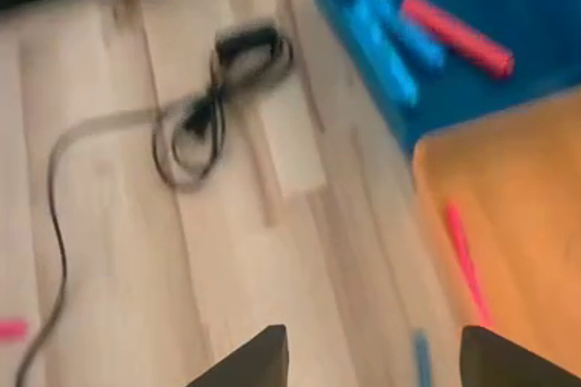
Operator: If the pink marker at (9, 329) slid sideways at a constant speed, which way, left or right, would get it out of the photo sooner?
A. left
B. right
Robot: A. left
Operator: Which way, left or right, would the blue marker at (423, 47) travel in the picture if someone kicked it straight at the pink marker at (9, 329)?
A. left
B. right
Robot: A. left
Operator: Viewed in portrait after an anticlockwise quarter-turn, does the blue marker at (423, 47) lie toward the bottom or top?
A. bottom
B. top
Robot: B. top
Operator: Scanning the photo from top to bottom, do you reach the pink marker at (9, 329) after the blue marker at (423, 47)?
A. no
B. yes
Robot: B. yes
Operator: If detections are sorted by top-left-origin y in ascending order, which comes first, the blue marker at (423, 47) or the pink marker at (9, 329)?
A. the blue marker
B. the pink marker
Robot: A. the blue marker
